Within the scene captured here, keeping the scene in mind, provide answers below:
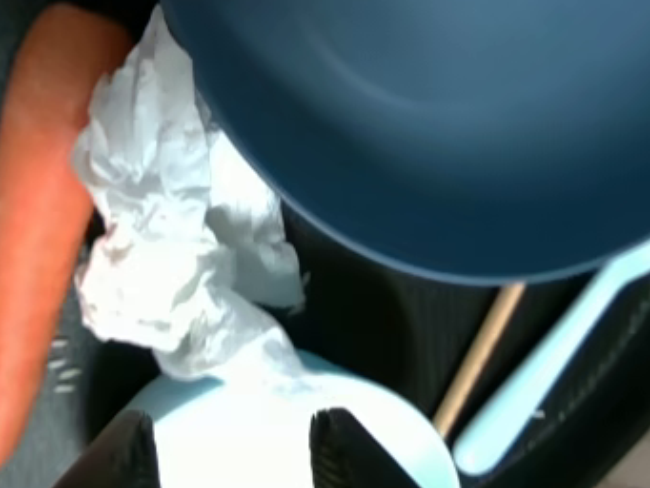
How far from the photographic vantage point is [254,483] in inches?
8.69

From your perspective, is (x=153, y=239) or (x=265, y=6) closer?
(x=153, y=239)

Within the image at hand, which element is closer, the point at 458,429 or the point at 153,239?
the point at 153,239

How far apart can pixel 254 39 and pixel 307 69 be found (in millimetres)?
20

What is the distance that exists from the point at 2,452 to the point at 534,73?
0.207 meters

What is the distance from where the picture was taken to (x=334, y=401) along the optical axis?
0.565 feet

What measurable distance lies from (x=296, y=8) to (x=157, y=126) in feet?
0.229

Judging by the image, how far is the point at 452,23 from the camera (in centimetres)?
20.0

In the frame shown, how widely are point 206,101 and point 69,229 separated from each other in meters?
0.052

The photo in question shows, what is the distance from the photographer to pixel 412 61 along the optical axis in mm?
199

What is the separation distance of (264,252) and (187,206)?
0.038 m

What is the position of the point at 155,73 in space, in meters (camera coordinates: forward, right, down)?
(0.128, -0.036, -0.037)

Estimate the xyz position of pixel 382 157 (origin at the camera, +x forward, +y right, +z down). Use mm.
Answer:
(199, 17, -27)

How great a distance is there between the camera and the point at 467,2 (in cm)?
20.0

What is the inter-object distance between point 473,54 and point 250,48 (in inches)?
3.04

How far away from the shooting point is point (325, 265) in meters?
0.210

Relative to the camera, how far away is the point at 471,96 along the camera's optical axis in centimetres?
21.0

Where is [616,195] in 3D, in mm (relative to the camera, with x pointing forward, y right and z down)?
(203, 88, -15)

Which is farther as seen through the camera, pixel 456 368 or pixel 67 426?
pixel 456 368

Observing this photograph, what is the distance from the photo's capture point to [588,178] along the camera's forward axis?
0.209 metres

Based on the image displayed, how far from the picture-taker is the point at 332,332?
0.719 feet

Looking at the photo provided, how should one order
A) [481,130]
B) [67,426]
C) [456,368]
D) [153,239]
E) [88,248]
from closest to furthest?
[153,239] → [88,248] → [67,426] → [481,130] → [456,368]

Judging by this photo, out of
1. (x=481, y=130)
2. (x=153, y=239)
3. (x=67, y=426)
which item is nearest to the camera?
(x=153, y=239)
